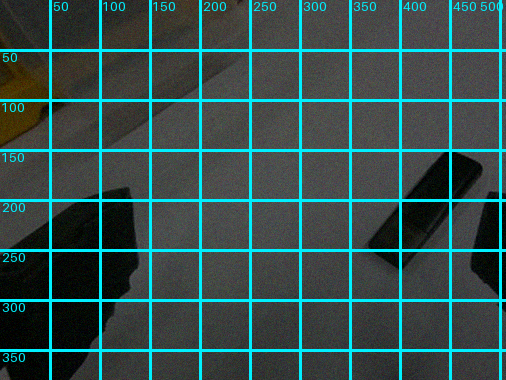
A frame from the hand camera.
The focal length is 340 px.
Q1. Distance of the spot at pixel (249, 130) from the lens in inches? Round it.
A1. 8 in

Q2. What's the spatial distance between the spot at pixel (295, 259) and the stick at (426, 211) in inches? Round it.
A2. 2 in

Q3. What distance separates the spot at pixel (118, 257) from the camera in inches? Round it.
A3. 3 in

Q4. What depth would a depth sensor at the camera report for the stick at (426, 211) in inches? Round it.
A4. 5 in

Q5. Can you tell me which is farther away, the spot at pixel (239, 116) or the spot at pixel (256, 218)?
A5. the spot at pixel (239, 116)

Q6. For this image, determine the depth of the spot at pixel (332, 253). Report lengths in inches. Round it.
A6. 6 in

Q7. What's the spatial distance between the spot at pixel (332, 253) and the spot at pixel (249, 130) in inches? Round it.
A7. 4 in

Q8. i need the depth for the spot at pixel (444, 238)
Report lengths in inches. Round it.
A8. 5 in

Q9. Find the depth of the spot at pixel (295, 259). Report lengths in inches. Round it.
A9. 6 in

